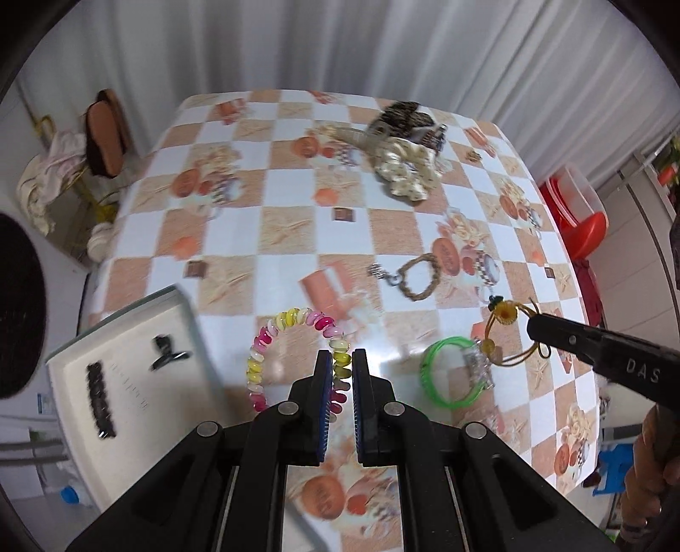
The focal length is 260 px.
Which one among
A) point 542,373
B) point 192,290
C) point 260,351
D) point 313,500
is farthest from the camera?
point 542,373

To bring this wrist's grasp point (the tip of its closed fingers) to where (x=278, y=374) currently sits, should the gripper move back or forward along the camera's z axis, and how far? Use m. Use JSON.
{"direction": "forward", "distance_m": 0.095}

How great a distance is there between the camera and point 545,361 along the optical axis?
279mm

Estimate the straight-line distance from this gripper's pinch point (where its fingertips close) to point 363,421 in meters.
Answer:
0.056

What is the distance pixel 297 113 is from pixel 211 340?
38.6 cm

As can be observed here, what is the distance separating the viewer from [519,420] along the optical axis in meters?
0.243

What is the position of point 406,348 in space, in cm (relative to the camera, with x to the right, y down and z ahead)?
(6.4, 5.9, 25.6)

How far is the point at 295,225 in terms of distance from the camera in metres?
0.286

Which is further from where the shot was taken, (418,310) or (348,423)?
(418,310)

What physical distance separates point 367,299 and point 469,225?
7.87 inches

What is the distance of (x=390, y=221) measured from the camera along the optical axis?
311 mm

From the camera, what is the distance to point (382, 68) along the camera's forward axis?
0.489 m

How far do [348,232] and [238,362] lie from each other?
18.2 centimetres

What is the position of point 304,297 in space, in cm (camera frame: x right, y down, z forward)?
(-3.7, 0.8, 25.7)

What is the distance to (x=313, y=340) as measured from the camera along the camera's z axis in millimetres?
243

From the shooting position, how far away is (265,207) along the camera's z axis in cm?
28.8

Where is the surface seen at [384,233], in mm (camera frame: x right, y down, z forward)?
(49, -66, 303)

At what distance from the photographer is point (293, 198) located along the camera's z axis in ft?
0.982

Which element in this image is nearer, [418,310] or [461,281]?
[418,310]

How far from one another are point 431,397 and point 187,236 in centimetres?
31.4

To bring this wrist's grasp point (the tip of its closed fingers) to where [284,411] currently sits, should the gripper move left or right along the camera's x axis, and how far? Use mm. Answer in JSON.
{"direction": "left", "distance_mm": 18}

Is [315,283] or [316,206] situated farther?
[316,206]

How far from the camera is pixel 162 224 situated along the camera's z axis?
0.254 meters

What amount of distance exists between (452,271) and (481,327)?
7.8 cm

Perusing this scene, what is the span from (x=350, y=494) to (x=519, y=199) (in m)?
0.531

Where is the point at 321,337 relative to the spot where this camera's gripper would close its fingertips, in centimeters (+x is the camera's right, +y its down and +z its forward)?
(-2.0, 1.0, 11.5)

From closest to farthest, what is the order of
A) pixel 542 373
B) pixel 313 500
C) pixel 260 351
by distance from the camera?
pixel 260 351
pixel 313 500
pixel 542 373
